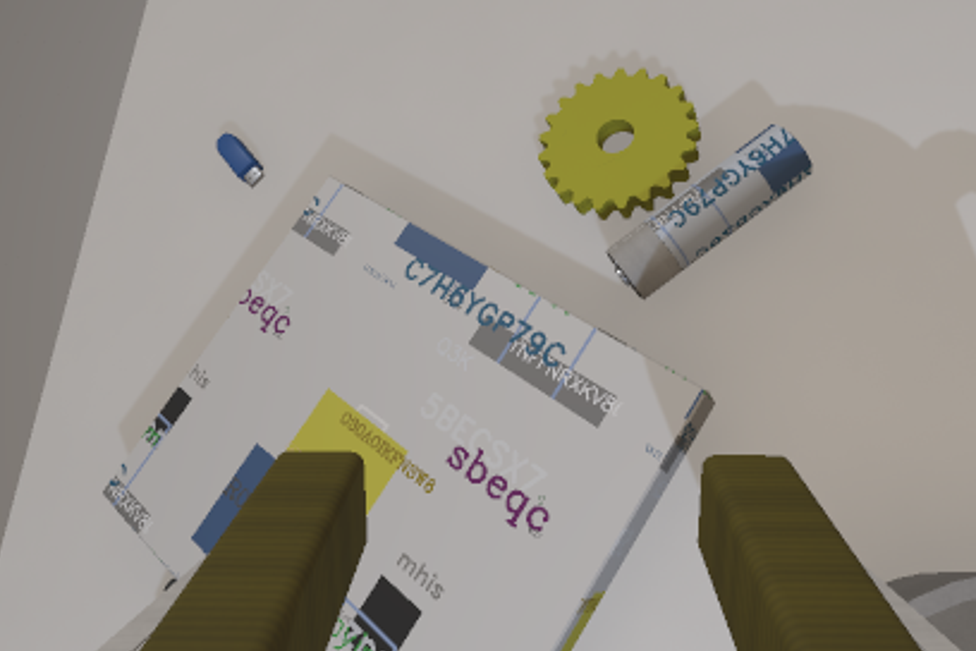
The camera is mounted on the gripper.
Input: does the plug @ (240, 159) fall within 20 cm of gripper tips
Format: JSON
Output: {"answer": false}
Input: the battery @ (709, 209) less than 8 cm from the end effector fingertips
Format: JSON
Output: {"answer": false}
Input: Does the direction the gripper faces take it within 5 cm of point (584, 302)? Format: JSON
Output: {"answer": true}
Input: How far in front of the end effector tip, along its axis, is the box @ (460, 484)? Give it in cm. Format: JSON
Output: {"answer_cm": 12.7}
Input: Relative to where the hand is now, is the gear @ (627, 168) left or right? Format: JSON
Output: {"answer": "right"}
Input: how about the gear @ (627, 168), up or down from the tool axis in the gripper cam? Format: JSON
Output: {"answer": "up"}
